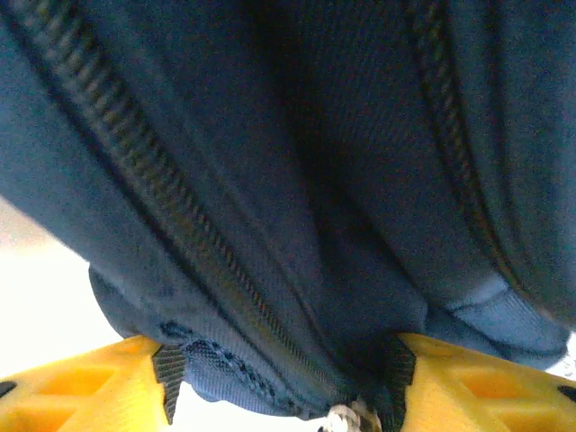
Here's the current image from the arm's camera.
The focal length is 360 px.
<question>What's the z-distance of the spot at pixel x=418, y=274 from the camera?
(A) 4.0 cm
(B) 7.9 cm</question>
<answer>(B) 7.9 cm</answer>
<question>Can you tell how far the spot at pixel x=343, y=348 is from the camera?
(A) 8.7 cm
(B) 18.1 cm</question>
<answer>(A) 8.7 cm</answer>
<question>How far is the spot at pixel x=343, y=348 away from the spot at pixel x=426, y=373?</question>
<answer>2.1 cm</answer>
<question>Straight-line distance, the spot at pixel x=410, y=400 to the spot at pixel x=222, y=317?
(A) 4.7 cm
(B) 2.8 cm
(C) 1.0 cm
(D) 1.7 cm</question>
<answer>(A) 4.7 cm</answer>
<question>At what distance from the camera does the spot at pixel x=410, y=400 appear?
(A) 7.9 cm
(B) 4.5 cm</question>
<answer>(A) 7.9 cm</answer>
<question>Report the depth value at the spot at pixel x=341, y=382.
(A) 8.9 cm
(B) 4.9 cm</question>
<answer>(A) 8.9 cm</answer>
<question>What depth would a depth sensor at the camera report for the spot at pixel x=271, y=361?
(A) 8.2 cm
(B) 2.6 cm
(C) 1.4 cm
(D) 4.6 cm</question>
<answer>(A) 8.2 cm</answer>
